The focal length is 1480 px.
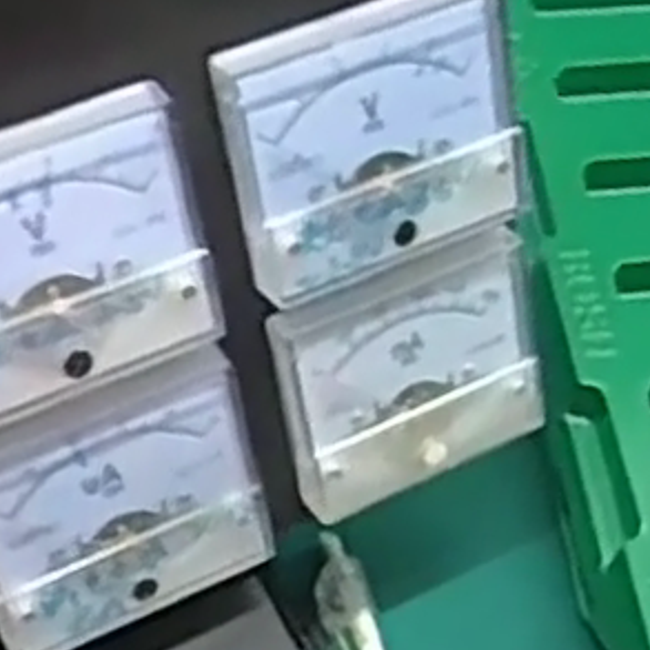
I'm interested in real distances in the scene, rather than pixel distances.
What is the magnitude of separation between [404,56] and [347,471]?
3.96 inches

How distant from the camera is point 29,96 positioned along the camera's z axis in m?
0.287

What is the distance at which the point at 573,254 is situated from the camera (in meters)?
0.446

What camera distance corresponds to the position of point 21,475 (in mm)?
317

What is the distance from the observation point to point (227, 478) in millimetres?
341

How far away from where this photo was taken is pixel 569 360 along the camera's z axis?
1.402 ft

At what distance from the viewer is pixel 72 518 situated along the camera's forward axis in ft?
1.078

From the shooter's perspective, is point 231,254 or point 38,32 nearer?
point 38,32

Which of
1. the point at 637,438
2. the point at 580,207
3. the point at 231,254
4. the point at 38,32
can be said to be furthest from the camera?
the point at 580,207

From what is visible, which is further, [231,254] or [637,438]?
[637,438]

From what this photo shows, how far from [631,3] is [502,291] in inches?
8.18

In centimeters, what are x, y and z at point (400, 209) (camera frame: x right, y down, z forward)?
(1.6, -2.5, 32.1)

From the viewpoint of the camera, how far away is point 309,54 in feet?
0.996

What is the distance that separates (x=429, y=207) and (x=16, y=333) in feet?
0.307

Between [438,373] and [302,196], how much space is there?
66mm

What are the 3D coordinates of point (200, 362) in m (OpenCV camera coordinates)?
(-0.027, 0.008, 0.321)

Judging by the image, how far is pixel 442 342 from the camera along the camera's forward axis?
355mm

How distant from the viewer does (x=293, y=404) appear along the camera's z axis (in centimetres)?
33.8

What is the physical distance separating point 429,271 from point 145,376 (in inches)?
2.79

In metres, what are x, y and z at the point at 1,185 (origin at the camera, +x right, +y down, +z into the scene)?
(-0.062, -0.027, 0.284)

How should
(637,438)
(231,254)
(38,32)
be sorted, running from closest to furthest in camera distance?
(38,32) < (231,254) < (637,438)

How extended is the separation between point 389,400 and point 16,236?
105 mm
